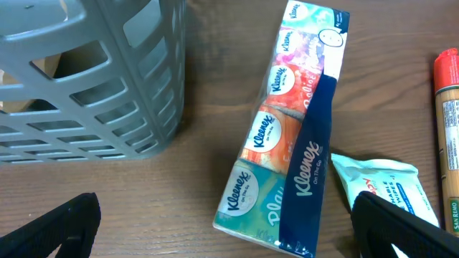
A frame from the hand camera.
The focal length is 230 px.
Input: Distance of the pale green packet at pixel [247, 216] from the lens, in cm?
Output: Depth: 16.4 cm.
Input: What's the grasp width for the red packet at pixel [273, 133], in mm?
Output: Best guess: 36 mm.
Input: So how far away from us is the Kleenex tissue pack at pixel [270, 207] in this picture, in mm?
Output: Its depth is about 166 mm.
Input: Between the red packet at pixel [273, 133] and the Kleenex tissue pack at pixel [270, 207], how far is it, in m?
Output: It's about 0.058 m.
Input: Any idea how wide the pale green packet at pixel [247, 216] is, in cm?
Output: 4.2 cm wide.
